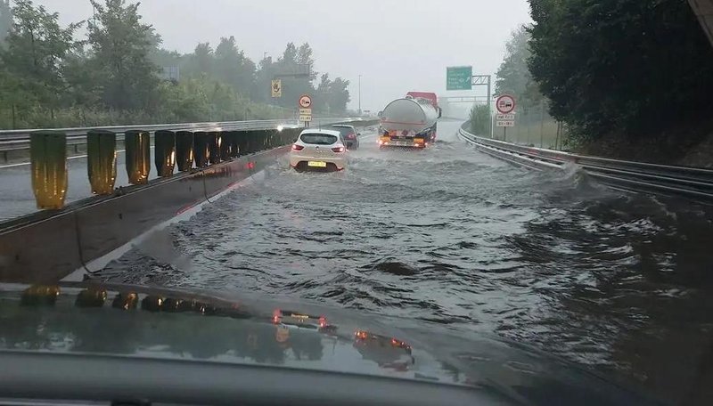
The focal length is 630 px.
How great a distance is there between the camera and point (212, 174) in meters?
13.5

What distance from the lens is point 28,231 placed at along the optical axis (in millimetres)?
5598

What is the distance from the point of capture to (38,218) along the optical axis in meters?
5.87

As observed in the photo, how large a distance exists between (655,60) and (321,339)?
2045 cm

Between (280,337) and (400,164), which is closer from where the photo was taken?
(280,337)

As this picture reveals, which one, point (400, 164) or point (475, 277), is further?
point (400, 164)

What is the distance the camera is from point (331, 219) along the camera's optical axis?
10906 mm

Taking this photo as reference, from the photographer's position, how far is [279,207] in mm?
12070

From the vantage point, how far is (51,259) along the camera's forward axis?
589cm

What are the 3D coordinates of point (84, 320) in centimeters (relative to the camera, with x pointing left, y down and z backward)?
(103, 45, -239)

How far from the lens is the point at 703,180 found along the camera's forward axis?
465 inches

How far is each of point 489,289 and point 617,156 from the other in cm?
2019

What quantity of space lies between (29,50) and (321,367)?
4354 cm

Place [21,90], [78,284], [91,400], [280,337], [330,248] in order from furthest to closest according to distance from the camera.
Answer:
[21,90]
[330,248]
[78,284]
[280,337]
[91,400]

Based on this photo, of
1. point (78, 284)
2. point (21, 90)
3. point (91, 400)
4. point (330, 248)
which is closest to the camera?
point (91, 400)

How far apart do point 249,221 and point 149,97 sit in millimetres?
48033

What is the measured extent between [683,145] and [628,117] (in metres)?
2.07

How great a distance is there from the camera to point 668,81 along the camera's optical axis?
20078 mm

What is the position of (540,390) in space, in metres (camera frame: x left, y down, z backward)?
(-0.59, 0.60, -2.01)

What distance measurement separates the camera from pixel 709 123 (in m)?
20.7

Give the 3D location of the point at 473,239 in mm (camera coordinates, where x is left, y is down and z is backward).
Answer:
(-1712, 527, -9203)

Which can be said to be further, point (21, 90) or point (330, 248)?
point (21, 90)

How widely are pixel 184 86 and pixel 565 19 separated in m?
55.7
